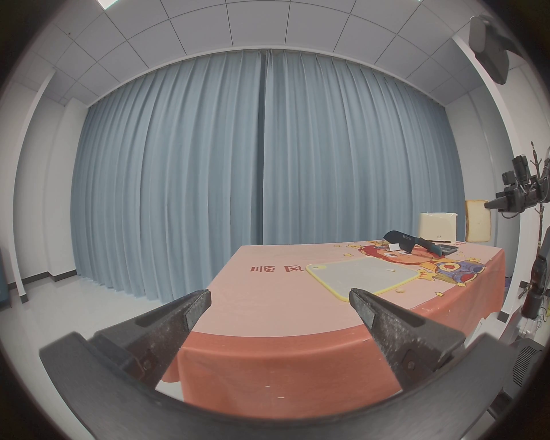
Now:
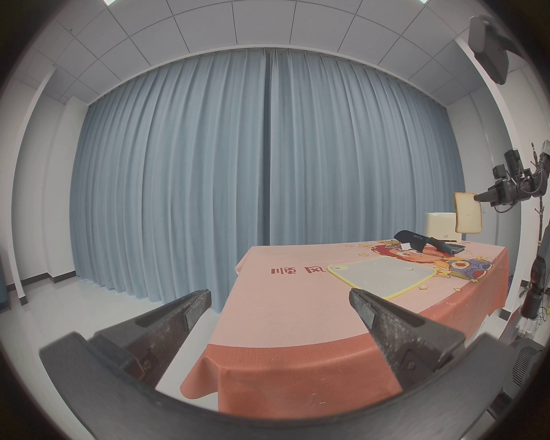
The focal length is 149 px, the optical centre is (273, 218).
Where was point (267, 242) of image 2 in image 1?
[260, 242]
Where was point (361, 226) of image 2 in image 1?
[355, 226]
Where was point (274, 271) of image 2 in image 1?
[254, 269]
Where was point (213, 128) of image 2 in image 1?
[209, 129]
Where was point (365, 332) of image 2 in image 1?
[321, 331]
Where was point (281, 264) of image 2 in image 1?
[262, 263]
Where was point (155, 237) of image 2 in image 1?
[152, 236]
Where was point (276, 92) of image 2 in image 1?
[270, 93]
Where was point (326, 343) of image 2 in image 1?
[278, 337]
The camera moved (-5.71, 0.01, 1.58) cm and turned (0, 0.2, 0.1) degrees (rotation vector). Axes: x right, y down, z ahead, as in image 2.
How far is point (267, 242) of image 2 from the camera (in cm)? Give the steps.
In image 1: (260, 242)
Lens distortion: small
Without the rotation = (260, 242) rotated by (0, -0.2, -0.1) degrees = (260, 242)
Shift in x = 260 - 267 = -7 px, too small to triangulate
Depth ≈ 117.9 cm
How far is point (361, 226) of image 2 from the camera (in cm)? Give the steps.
In image 1: (355, 226)
Lens distortion: too large to triangulate
Depth ≈ 121.2 cm
